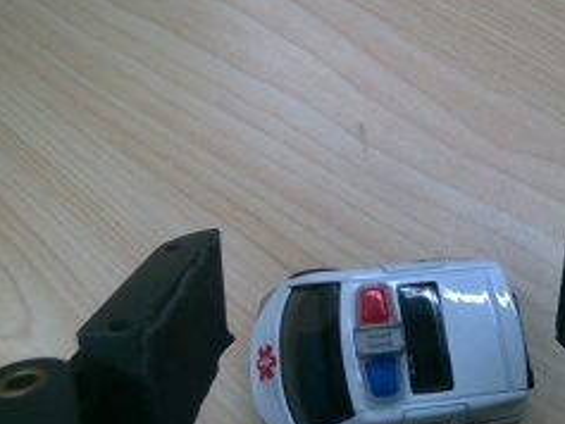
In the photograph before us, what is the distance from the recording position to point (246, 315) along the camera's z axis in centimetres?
14.2

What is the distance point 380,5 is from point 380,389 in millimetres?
133

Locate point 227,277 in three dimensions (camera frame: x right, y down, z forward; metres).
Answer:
(-0.015, 0.018, 0.147)

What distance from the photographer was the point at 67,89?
0.175 metres

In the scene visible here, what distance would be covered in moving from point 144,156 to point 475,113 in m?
0.103

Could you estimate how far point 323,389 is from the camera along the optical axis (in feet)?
0.331

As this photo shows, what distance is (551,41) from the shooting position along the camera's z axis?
16.2 cm

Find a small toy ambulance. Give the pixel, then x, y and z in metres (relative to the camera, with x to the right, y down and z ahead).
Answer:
(394, 353), at (0.021, 0.026, 0.092)

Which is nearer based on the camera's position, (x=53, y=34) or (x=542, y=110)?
(x=542, y=110)

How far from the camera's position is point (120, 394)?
0.068m

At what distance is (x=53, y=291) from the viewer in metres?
0.151

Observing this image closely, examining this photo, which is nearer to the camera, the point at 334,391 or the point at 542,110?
the point at 334,391

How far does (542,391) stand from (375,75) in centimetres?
10.6

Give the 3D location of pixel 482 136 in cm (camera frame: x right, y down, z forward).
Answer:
(6.1, -2.3, 15.3)

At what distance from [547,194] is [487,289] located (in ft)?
0.210

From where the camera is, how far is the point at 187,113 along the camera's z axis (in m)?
0.167

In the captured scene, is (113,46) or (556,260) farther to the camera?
(113,46)

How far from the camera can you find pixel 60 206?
6.32 inches
